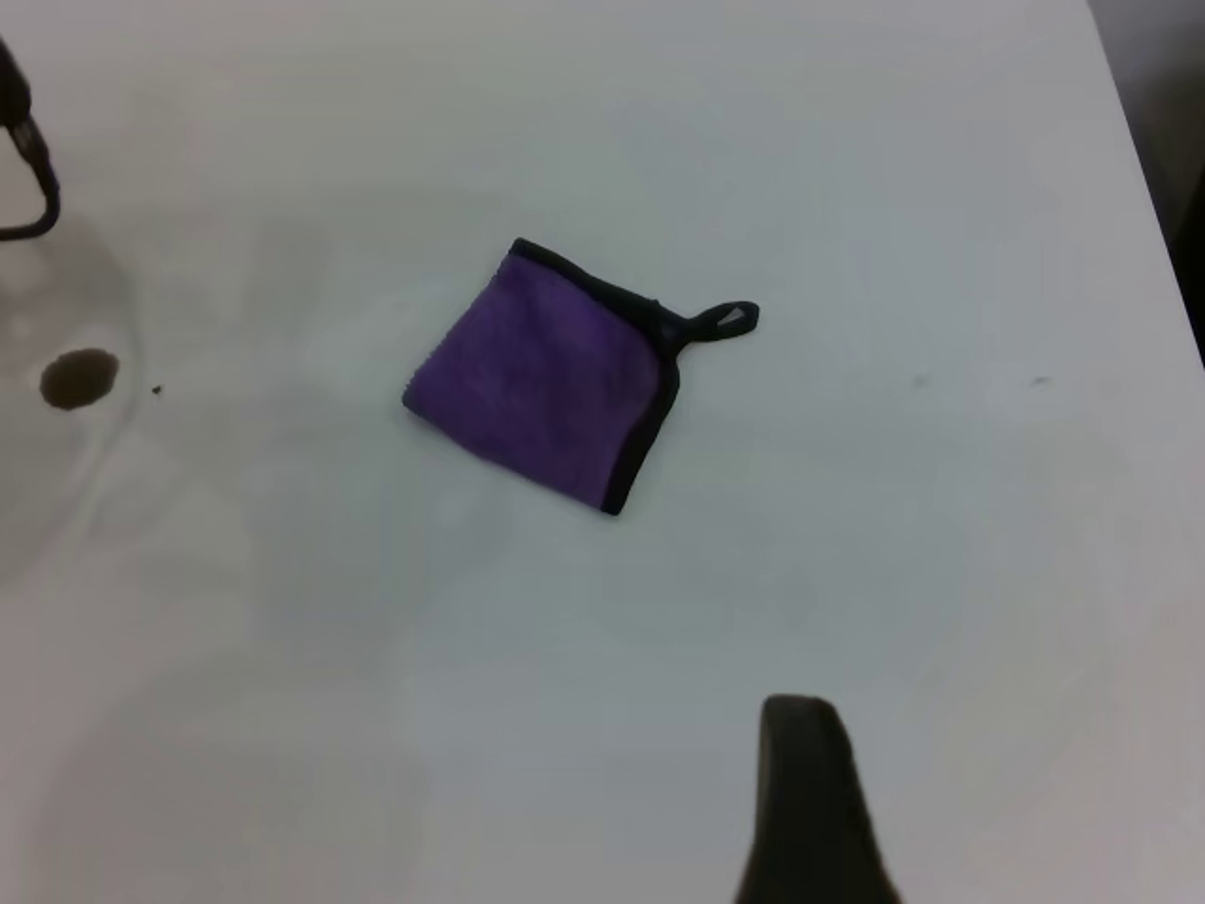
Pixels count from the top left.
Would it be false to say the stain is to the left of the rag from the camera's view?

No.

Splitting the picture with one vertical line so the rag and the stain land on different sides, which side gets the stain: right or left?

Left.

